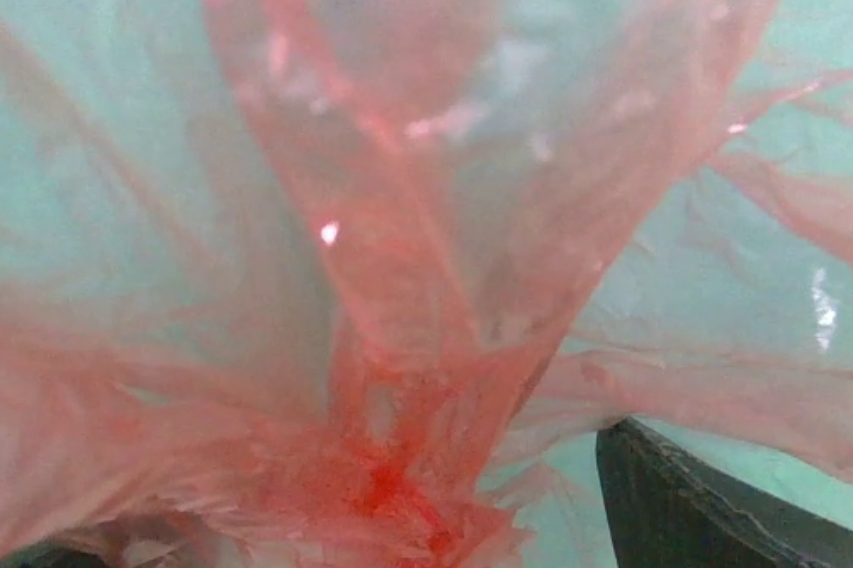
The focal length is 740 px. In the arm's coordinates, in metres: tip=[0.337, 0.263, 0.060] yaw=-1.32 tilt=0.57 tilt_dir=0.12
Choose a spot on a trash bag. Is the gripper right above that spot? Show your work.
Trash bag: pixel (490, 114)
Spot straight below the gripper: (416, 430)
Error right in the picture ≈ 0.016 m
Error up in the picture ≈ 0.061 m
Picture right, in the arm's axes = (cos(yaw), sin(yaw)) = (cos(-1.32), sin(-1.32)) = (0.248, -0.969)
Picture up, in the arm's axes = (-sin(yaw), cos(yaw)) = (0.969, 0.248)
Move = error right × picture right + error up × picture up = 0.016 × (0.248, -0.969) + 0.061 × (0.969, 0.248) = (0.063, 0.000) m
Goal = tip + move = (0.337, 0.263) + (0.063, 0.000) = (0.400, 0.263) m
Distance to move = √(0.063² + 0.000²) = 0.063 m
Lined up (within 0.02 m)? 0.063 ≥ 0.02, so no
